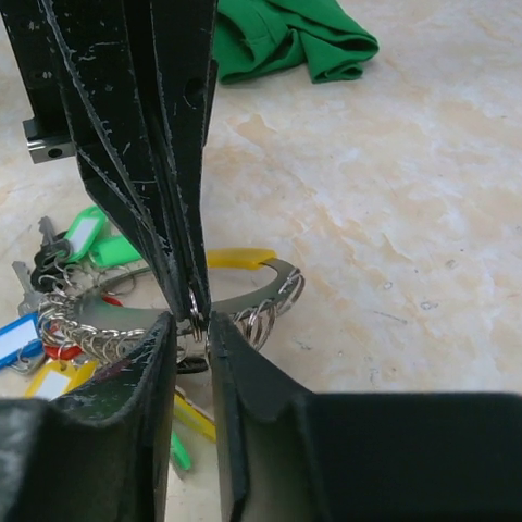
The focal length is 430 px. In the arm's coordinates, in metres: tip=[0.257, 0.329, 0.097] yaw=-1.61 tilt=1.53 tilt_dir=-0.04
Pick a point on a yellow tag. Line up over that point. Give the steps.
Yellow tag: pixel (59, 377)
Where the gripper would land: (196, 402)
Gap right in the image ≈ -0.073 m
Gap up in the image ≈ 0.013 m
Image right, in the arm's axes = (cos(yaw), sin(yaw)) = (cos(-1.61), sin(-1.61)) = (-0.039, -0.999)
Image up, in the arm's axes = (-sin(yaw), cos(yaw)) = (0.999, -0.039)
Move = gap right · image right + gap up · image up = -0.073 · (-0.039, -0.999) + 0.013 · (0.999, -0.039) = (0.016, 0.072) m
New position = tip + move = (0.257, 0.329) + (0.016, 0.072) = (0.273, 0.401) m
Distance to move = √(0.016² + 0.072²) = 0.074 m
Lined up already (within 0.02 m)? 0.074 ≥ 0.02, so no
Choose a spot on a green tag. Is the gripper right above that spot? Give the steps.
Green tag: pixel (90, 220)
Where the gripper would land: (196, 402)
Gap right in the image ≈ -0.071 m
Gap up in the image ≈ 0.117 m
Image right, in the arm's axes = (cos(yaw), sin(yaw)) = (cos(-1.61), sin(-1.61)) = (-0.039, -0.999)
Image up, in the arm's axes = (-sin(yaw), cos(yaw)) = (0.999, -0.039)
Move = gap right · image right + gap up · image up = -0.071 · (-0.039, -0.999) + 0.117 · (0.999, -0.039) = (0.120, 0.066) m
New position = tip + move = (0.257, 0.329) + (0.120, 0.066) = (0.377, 0.395) m
Distance to move = √(0.120² + 0.066²) = 0.137 m
Lined up (within 0.02 m)? 0.137 ≥ 0.02, so no
